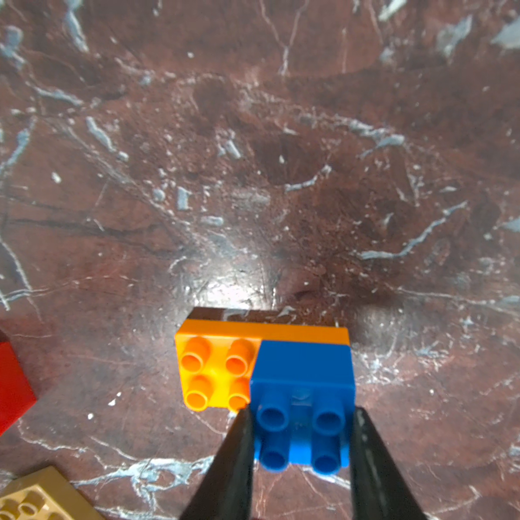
<question>how far do the fingers have to go forward to get to the orange brick @ (x=212, y=373)
Use centimeters.</question>
<answer>approx. 1.6 cm</answer>
<question>how far do the fingers have to go forward to get to the tan brick @ (x=39, y=497)
Use centimeters.</question>
<answer>approx. 1.6 cm</answer>
<question>Up or down relative to the camera picture to get the arm pointing at the blue brick @ (x=302, y=383)?</question>
<answer>up</answer>
